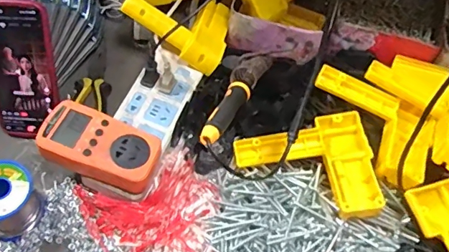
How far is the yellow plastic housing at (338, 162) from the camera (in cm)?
48.7
